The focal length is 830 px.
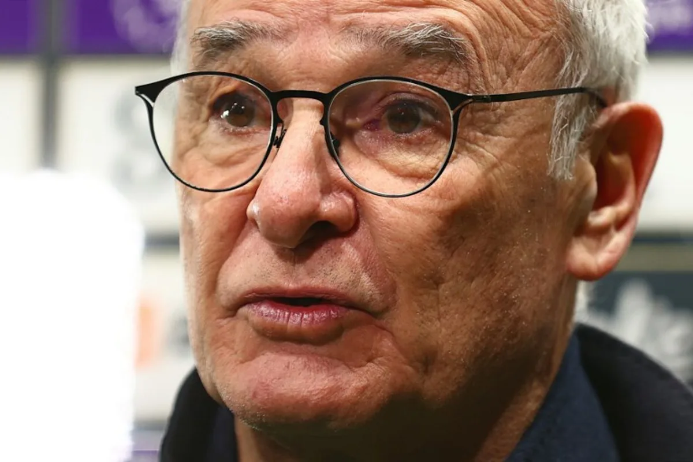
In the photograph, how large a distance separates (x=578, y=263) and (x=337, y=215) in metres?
0.39

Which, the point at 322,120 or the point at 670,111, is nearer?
the point at 322,120

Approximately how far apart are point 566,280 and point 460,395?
0.79ft

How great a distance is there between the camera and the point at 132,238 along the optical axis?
102 inches

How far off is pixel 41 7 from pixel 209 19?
174 cm

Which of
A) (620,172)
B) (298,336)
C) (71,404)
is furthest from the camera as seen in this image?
(71,404)

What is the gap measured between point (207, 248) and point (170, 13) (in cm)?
171

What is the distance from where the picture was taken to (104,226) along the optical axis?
2568 mm

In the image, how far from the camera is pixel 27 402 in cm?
223

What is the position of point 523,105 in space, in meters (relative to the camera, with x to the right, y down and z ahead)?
(0.23, -0.16, 1.07)

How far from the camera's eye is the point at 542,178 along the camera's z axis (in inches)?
42.9

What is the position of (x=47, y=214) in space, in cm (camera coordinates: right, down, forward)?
(-91, -5, 253)

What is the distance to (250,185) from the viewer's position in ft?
3.45

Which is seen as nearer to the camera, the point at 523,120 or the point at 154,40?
the point at 523,120

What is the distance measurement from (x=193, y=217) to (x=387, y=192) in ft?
0.96

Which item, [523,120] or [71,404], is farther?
[71,404]

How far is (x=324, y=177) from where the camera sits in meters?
0.99

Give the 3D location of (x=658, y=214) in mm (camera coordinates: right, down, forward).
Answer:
(890, -47, 2373)

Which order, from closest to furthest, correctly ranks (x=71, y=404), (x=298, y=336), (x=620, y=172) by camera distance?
(x=298, y=336) < (x=620, y=172) < (x=71, y=404)

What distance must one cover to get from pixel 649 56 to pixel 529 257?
5.13 ft

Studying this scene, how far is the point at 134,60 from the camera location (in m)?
2.61

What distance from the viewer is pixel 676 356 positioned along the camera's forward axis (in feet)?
7.65

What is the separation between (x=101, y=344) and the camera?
7.84 feet
